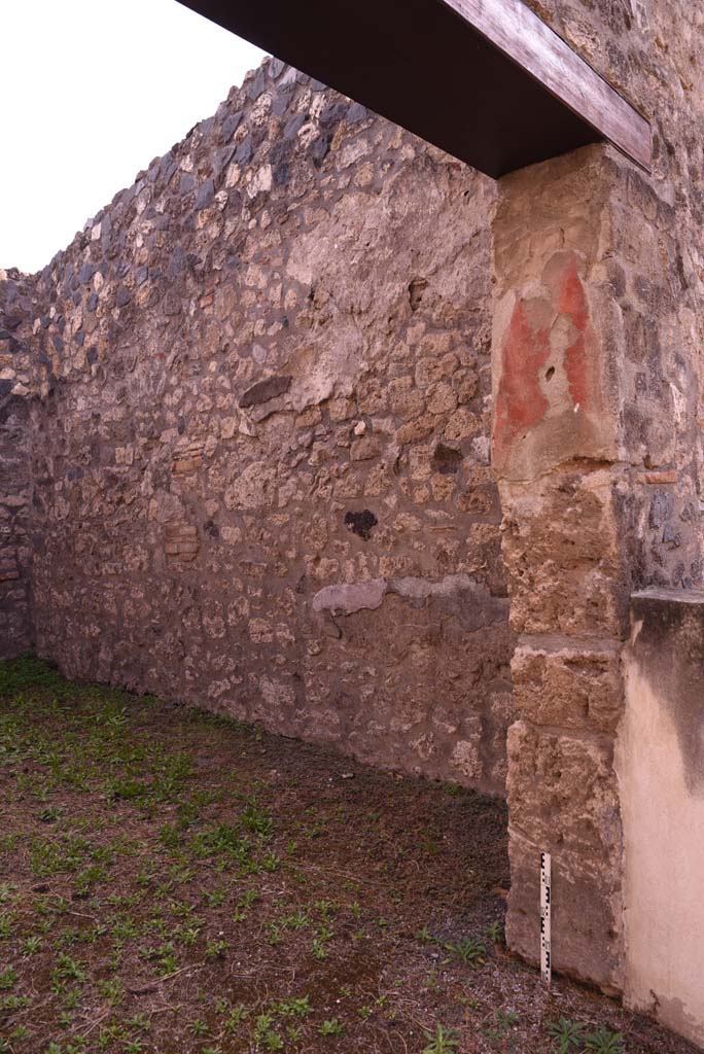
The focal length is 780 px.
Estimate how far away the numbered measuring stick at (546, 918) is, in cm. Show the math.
Edges: (545, 852), (545, 982)
True span ≈ 34.7 cm
Span in the image = 982 - 852 = 130 px
Depth = focal length × true span / span in the image = 780 × 34.7 / 130 = 208.2 cm
